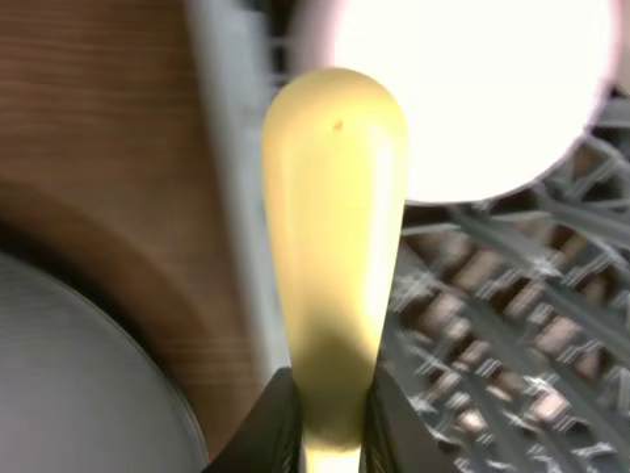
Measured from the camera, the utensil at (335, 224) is 2.9 in away.
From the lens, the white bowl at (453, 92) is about 5.5 in away.
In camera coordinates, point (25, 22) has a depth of 8.5 in.
